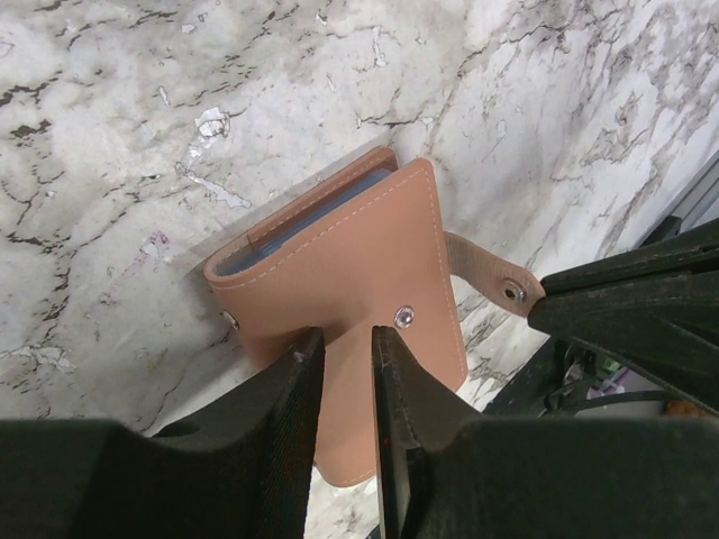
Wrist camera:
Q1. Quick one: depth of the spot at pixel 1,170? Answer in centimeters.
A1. about 9.6cm

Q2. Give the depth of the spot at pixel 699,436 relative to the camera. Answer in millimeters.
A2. about 33mm

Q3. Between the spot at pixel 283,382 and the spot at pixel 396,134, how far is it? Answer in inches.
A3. about 4.0in

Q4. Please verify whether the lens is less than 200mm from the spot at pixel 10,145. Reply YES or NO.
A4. YES

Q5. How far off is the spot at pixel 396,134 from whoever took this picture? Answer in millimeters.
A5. about 165mm

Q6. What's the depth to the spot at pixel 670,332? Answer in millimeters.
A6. about 145mm

